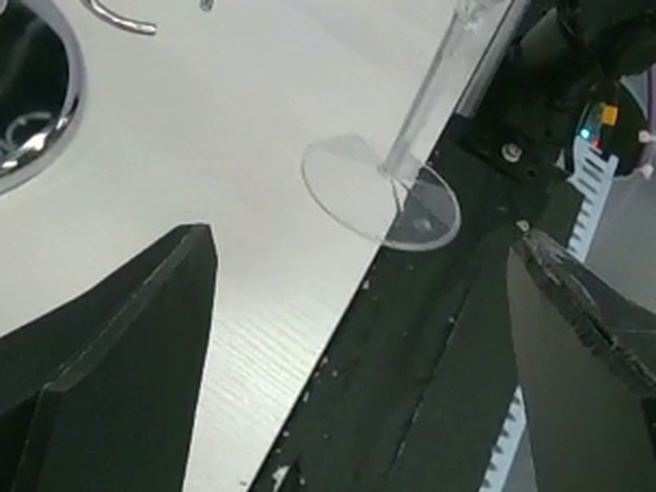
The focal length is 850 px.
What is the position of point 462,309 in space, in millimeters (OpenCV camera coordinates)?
(83, 38, 526)

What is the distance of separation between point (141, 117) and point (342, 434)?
0.695ft

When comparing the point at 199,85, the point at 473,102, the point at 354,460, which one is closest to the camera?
the point at 354,460

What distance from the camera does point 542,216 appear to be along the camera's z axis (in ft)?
1.883

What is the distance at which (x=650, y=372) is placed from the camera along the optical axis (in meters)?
0.086

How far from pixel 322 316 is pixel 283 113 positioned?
130 millimetres

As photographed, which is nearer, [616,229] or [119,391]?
[119,391]

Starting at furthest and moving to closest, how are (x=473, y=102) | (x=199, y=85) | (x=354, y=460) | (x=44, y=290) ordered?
(x=473, y=102), (x=199, y=85), (x=354, y=460), (x=44, y=290)

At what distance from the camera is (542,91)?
1.930 ft

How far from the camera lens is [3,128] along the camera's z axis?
440mm

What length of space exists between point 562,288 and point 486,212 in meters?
0.451

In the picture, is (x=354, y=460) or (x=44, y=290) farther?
(x=354, y=460)

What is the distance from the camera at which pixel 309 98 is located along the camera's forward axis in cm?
53.8

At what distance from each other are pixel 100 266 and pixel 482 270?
236mm

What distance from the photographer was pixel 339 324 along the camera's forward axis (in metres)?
0.498

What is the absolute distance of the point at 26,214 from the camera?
0.446 meters

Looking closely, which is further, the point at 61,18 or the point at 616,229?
the point at 616,229

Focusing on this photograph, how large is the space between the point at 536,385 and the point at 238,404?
1.130ft

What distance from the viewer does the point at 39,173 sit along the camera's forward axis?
0.455 m

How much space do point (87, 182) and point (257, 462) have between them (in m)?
0.175

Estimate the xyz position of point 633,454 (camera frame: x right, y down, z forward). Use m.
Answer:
(0.029, 0.020, 0.083)

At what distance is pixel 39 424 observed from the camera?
7.6 cm

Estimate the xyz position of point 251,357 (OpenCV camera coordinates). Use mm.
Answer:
(-41, 59, 470)
